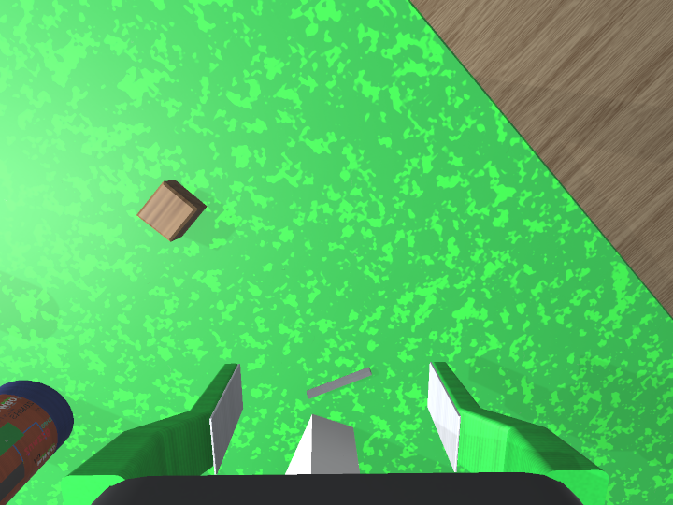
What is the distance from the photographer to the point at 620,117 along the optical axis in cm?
108.5

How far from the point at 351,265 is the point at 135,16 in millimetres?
180

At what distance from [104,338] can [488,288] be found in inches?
9.87

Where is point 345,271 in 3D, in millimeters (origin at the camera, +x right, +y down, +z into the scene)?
(6, 12, 221)

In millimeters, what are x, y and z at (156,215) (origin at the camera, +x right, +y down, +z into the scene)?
(-97, -20, 188)

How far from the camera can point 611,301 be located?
23.6 centimetres

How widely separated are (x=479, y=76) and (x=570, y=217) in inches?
39.27

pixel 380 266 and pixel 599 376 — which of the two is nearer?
pixel 380 266

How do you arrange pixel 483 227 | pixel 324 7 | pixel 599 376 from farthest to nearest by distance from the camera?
pixel 599 376
pixel 483 227
pixel 324 7

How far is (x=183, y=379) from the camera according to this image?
0.759 feet

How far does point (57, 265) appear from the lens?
21.0 cm

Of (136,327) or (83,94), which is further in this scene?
(136,327)

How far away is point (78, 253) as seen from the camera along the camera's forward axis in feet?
0.687

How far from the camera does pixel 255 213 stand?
0.210 metres

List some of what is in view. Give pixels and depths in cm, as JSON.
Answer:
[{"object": "block", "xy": [171, 209], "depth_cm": 18.8}]

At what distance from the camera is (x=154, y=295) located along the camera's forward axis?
218 millimetres

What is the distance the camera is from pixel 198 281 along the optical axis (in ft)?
0.713

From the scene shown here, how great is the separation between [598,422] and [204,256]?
30.5cm
